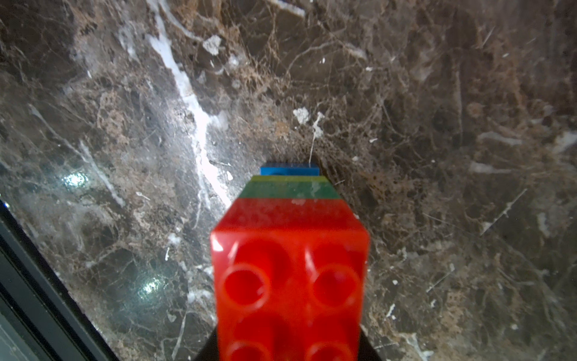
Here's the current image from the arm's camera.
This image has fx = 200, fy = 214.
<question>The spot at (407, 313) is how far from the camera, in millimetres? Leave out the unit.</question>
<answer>140</answer>
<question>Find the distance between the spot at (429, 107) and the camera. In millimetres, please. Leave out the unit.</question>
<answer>115</answer>
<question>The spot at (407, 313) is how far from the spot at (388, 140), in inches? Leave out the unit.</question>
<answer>4.4</answer>
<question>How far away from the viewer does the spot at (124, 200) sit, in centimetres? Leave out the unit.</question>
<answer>14.0</answer>
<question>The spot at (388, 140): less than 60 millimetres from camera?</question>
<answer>No</answer>
